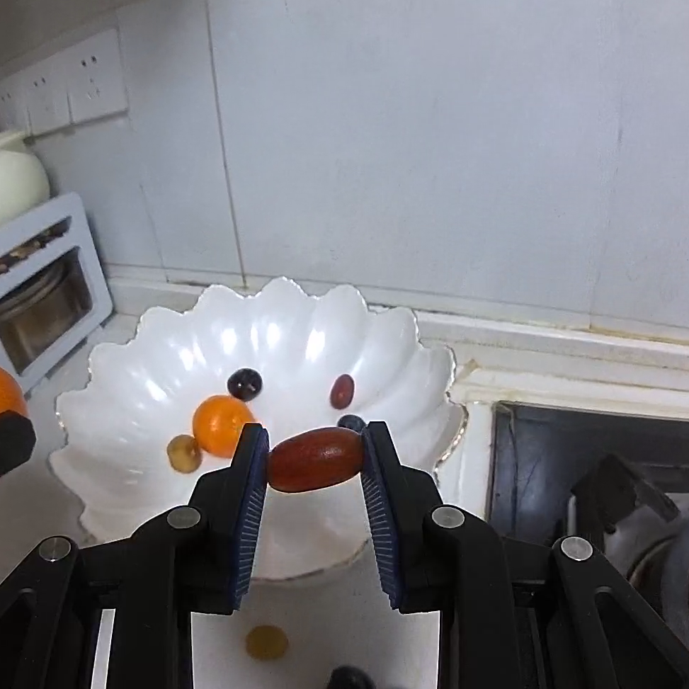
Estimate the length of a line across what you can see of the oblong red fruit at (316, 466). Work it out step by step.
True span ≈ 1.7 cm
Edges: (308, 431), (322, 489)
Span in pixels = √((322 - 308)² + (489 - 431)²) = 60 px
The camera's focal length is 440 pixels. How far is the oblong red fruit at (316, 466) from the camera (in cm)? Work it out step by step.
Distance = focal length · true span / span in pixels = 440 · 1.7 / 60 = 12.5 cm
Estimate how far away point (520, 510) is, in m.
0.250
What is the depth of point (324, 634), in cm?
19.9
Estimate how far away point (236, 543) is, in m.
0.070
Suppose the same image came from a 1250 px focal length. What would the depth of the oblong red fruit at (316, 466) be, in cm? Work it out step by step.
Distance = focal length · true span / span in pixels = 1250 · 1.7 / 60 = 35.4 cm
